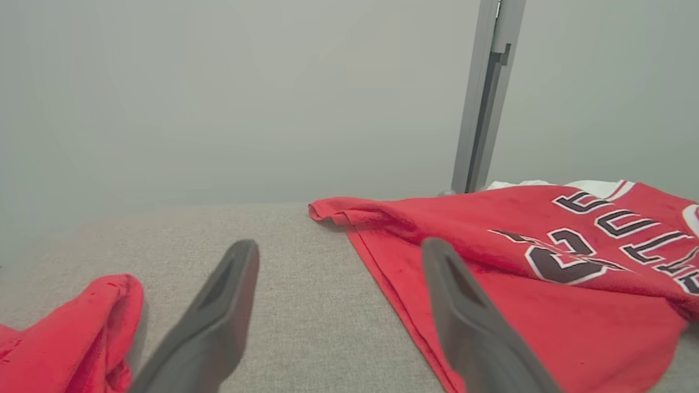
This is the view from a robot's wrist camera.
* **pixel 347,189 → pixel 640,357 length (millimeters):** 584
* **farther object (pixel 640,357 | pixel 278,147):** pixel 278,147
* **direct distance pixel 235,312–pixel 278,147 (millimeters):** 674
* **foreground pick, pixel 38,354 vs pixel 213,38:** pixel 38,354
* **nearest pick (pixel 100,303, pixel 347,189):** pixel 100,303
